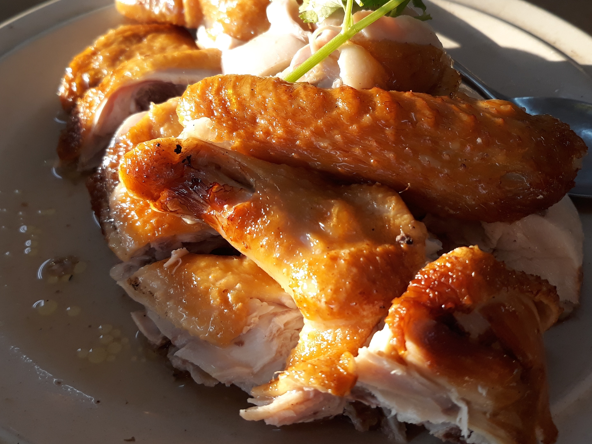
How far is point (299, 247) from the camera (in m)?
0.14
